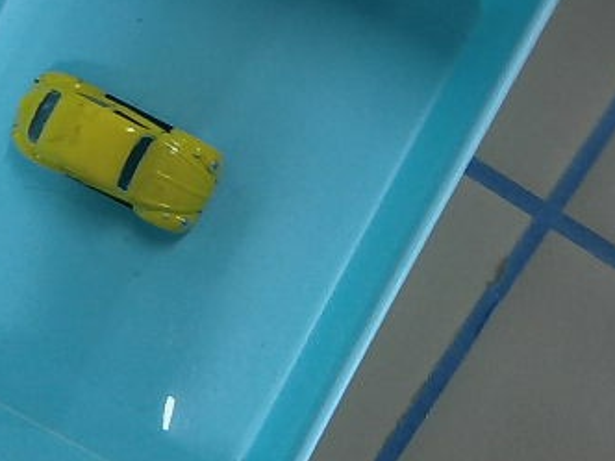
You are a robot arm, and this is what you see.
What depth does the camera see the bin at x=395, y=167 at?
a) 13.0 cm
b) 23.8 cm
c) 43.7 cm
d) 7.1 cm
c
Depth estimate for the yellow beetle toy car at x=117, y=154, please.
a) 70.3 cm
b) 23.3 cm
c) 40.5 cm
c
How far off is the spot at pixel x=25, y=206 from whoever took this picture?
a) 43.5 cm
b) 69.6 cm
a
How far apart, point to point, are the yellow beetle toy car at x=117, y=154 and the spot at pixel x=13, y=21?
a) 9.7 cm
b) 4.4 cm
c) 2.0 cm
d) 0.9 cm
a
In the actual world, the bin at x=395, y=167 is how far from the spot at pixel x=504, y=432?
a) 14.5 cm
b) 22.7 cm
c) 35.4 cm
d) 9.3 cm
a
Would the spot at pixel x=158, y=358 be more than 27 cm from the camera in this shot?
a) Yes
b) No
a
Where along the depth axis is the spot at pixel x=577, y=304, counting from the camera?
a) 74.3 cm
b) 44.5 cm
b
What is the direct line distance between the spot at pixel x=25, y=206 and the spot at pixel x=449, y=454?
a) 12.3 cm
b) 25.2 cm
b
